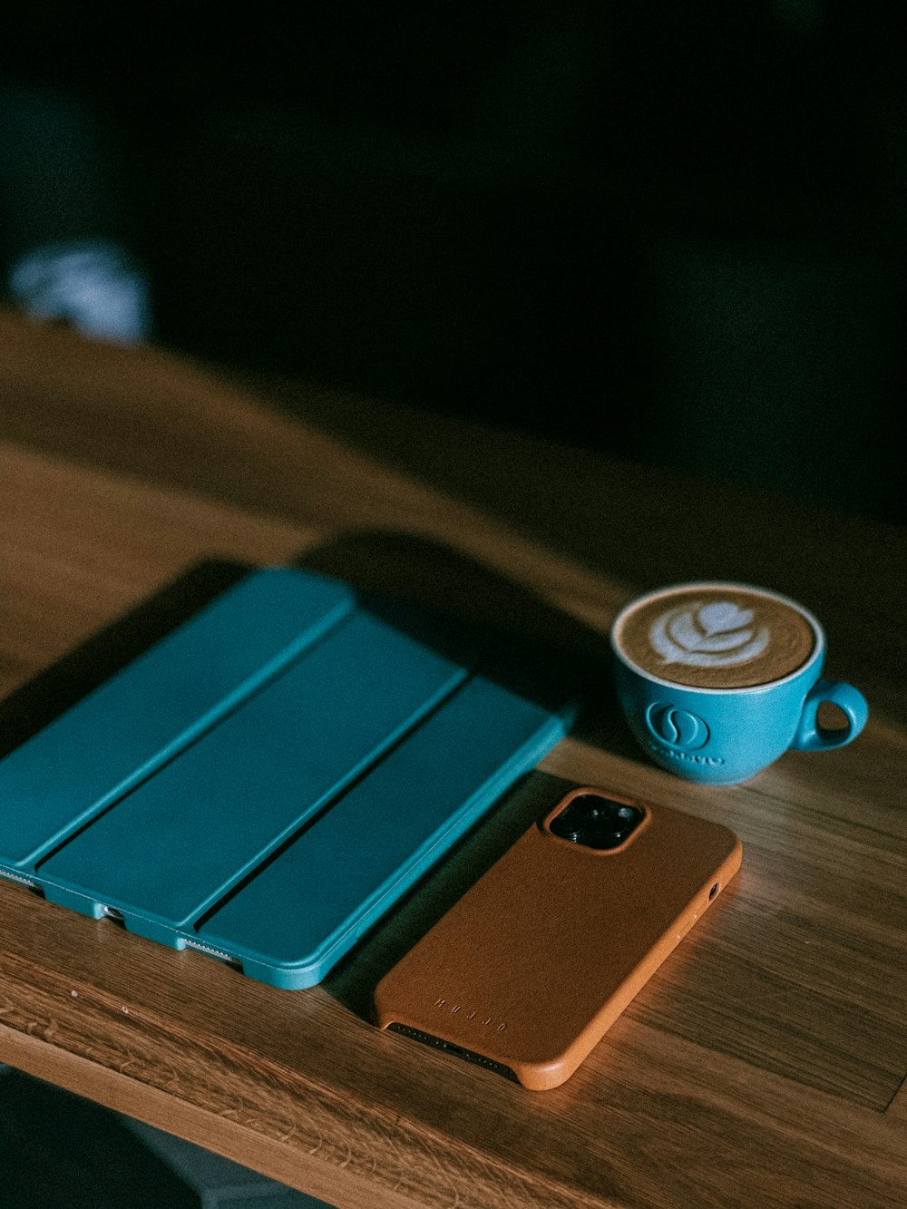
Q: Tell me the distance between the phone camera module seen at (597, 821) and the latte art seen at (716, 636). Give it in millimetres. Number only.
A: 92
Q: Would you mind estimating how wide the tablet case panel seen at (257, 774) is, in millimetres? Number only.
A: 49
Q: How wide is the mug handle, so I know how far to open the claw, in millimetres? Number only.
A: 25
